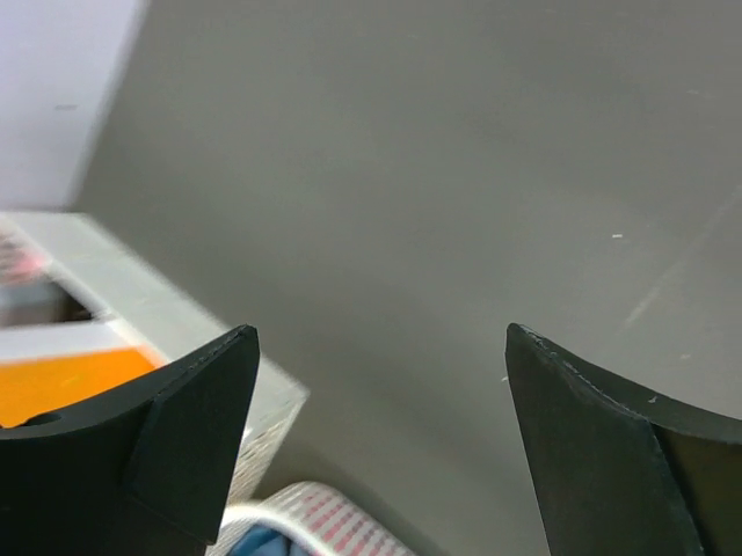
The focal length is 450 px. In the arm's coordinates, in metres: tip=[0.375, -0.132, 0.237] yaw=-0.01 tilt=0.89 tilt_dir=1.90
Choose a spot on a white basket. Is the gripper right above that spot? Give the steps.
White basket: at (307, 512)
Going straight down, the gripper lands at: (490, 290)
Error right in the picture ≈ -0.126 m
Error up in the picture ≈ -0.170 m
Picture right, in the arm's axes = (cos(yaw), sin(yaw)) = (cos(-0.01), sin(-0.01)) = (1.000, -0.010)
Picture up, in the arm's axes = (-sin(yaw), cos(yaw)) = (0.010, 1.000)
Move = error right × picture right + error up × picture up = -0.126 × (1.000, -0.010) + (-0.170) × (0.010, 1.000) = (-0.128, -0.169) m
Goal = tip + move = (0.375, -0.132) + (-0.128, -0.169) = (0.247, -0.301) m
Length of the move = √((-0.128)² + (-0.169)²) = 0.212 m
Lined up (within 0.02 m)? 0.212 ≥ 0.02, so no
